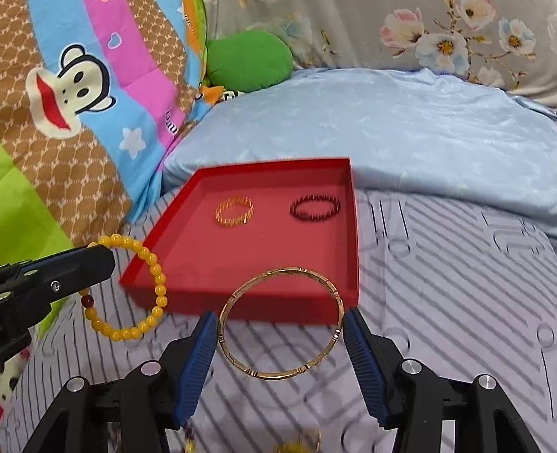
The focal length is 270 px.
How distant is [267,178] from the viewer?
1.356ft

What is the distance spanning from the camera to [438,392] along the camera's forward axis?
57mm

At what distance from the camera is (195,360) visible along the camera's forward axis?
0.08 meters

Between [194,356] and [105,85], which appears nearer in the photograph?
[194,356]

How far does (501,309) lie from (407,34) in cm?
101.2

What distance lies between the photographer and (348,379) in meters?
0.19

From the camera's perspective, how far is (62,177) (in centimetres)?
32.8

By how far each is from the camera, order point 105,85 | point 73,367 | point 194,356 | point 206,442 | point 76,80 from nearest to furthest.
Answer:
point 194,356 → point 206,442 → point 73,367 → point 76,80 → point 105,85

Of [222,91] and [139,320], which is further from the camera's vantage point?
[222,91]

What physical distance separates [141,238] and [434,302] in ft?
1.32

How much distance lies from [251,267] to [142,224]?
0.776 ft

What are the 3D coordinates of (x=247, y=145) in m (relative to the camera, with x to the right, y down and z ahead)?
(-0.057, -0.147, 0.479)

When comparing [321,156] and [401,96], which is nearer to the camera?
[321,156]

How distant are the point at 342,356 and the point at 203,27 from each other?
3.536 ft

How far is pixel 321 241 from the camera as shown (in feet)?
1.03

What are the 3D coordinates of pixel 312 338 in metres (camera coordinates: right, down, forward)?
(0.030, 0.097, 0.222)

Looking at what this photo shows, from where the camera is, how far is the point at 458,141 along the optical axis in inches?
16.16

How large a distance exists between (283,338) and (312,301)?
51 millimetres

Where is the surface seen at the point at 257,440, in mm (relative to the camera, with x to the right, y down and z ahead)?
(-17, 160, 159)

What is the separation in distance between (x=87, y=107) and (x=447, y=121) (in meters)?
0.74

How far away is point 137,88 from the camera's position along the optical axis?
0.48 meters

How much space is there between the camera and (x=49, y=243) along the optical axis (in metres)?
0.31

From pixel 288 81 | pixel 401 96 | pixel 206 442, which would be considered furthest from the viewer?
pixel 288 81
